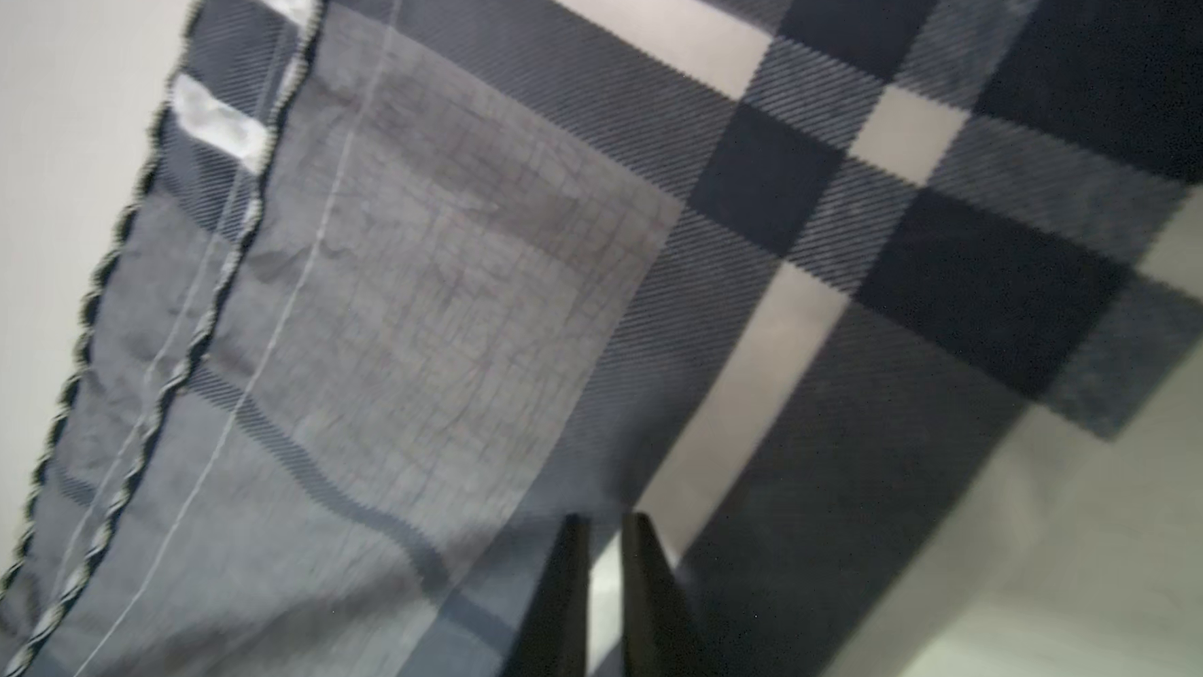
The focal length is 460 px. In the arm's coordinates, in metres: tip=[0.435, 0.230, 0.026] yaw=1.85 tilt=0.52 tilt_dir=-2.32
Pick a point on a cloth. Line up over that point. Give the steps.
Cloth: pixel (718, 201)
Spot straight below the gripper: (610, 513)
Gap right in the picture ≈ 0.023 m
Gap up in the picture ≈ 0.065 m
Picture right, in the arm's axes = (cos(yaw), sin(yaw)) = (cos(1.85), sin(1.85)) = (-0.276, 0.961)
Picture up, in the arm's axes = (-sin(yaw), cos(yaw)) = (-0.961, -0.276)
Move = gap right × picture right + gap up × picture up = 0.023 × (-0.276, 0.961) + 0.065 × (-0.961, -0.276) = (-0.069, 0.004) m
Goal = tip + move = (0.435, 0.230) + (-0.069, 0.004) = (0.366, 0.234) m
Length of the move = √((-0.069)² + 0.004²) = 0.069 m
Already lined up (within 0.02 m)? 0.069 ≥ 0.02, so no
